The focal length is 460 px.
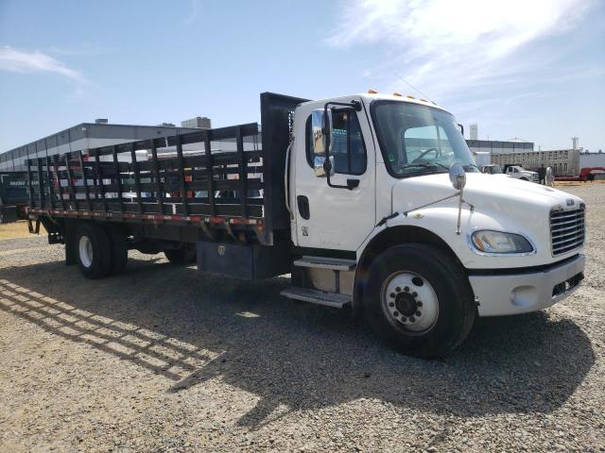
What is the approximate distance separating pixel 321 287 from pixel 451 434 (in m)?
2.36

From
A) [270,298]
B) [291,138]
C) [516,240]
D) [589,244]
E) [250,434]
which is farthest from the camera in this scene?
[589,244]

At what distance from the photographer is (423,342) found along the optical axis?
416cm

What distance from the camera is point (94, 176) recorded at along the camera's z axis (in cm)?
802

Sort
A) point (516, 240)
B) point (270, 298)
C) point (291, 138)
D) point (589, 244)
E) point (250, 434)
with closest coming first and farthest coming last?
1. point (250, 434)
2. point (516, 240)
3. point (291, 138)
4. point (270, 298)
5. point (589, 244)

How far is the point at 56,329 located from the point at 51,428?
2.61m

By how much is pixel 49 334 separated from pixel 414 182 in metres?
4.54

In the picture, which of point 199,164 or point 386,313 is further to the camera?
point 199,164

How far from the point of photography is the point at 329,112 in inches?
181

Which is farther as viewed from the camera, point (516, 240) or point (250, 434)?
point (516, 240)

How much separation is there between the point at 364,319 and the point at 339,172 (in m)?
1.89

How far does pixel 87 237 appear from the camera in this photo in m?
8.62

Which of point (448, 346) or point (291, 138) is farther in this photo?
point (291, 138)

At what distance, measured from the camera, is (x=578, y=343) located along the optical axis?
4.44 m

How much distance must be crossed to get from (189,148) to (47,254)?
7.97 m

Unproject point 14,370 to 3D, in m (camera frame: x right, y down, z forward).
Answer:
(-2.77, 1.39, 4.46)

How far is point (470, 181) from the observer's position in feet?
14.3

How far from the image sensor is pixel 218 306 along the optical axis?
647 cm

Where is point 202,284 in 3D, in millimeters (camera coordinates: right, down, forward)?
(-1696, 989, 7879)

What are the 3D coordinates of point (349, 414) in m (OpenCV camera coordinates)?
(0.34, 1.37, 3.35)

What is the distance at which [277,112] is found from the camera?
5297 millimetres

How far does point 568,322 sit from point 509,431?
2530mm

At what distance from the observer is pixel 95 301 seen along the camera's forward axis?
701cm
